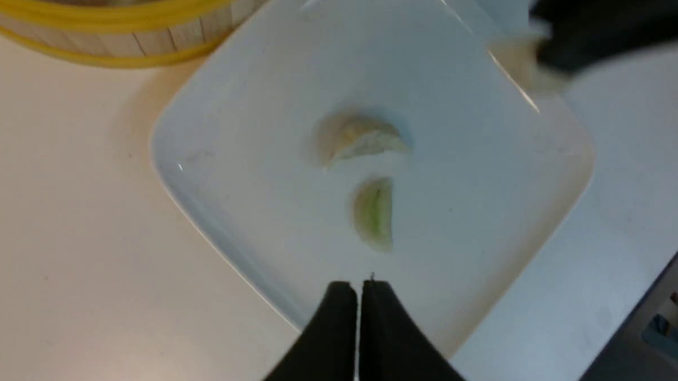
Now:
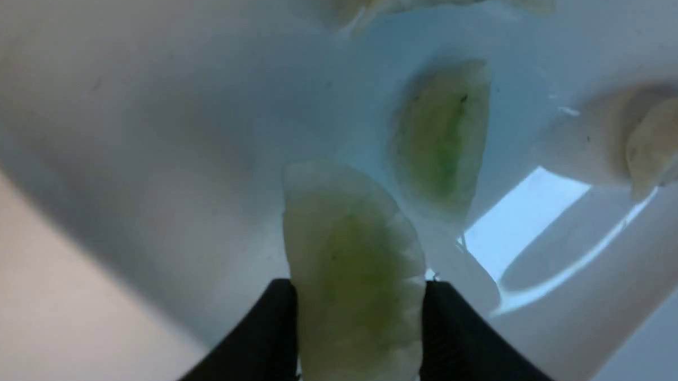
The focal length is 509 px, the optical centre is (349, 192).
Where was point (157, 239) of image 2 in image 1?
[250, 261]
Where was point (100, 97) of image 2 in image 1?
[228, 203]
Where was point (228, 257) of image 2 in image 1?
[281, 269]
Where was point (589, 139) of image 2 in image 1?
[451, 207]
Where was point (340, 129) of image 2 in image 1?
[326, 209]
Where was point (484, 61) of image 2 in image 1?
[389, 176]
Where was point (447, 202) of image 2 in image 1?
[381, 240]
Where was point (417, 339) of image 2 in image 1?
on the gripper
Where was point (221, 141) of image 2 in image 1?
[275, 217]
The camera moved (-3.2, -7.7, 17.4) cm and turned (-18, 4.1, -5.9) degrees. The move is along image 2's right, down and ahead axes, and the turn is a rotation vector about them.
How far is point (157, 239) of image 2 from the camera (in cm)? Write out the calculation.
In image 1: (250, 261)
Lens distortion: small
Without the rotation = (250, 261) rotated by (18, -4.1, 5.9) degrees = (212, 87)
Parallax in y = 87 − 239 = -152 px
Pixels from centre = 87 − 192 = -105 px
Depth = (focal length × move down − pixels from centre × move ahead) / parallax = (509 × (-7.7) − (-105) × 17.4) / (-152) = (-3919.3 − (-1827)) / (-152) = -2092.3 / (-152) = 13.8 cm
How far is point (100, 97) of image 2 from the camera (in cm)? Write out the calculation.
In image 1: (228, 203)
Lens distortion: small
Without the rotation = (228, 203) rotated by (18, -4.1, 5.9) degrees = (190, 22)
Parallax in x = 190 − 100 = 90 px
Pixels from centre = 190 − 349 = -159 px
Depth = (focal length × move right − pixels from centre × move ahead) / parallax = (509 × (-3.2) − (-159) × 17.4) / 90 = (-1628.8 − (-2766.6)) / 90 = 1137.8 / 90 = 12.6 cm
